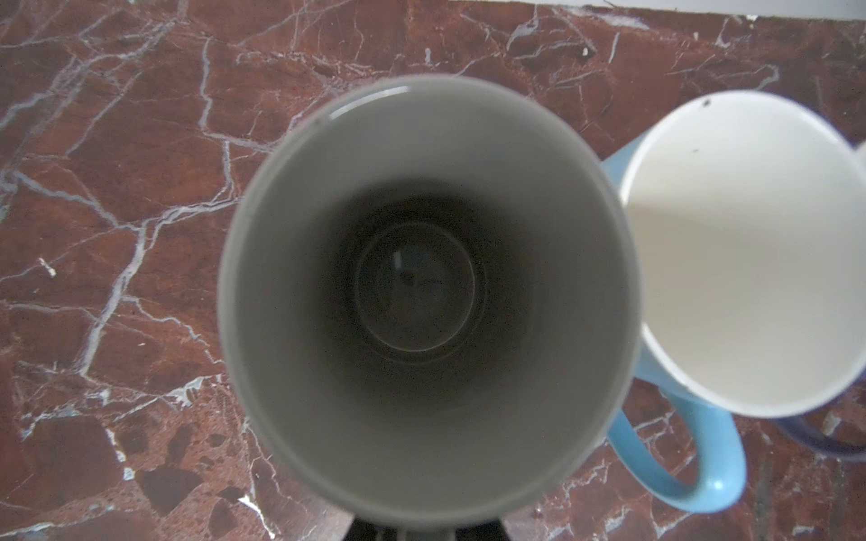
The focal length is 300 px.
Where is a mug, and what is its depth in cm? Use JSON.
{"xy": [741, 183], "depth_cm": 10.8}
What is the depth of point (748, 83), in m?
0.205
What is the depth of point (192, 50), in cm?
17.9
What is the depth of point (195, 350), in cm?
16.7
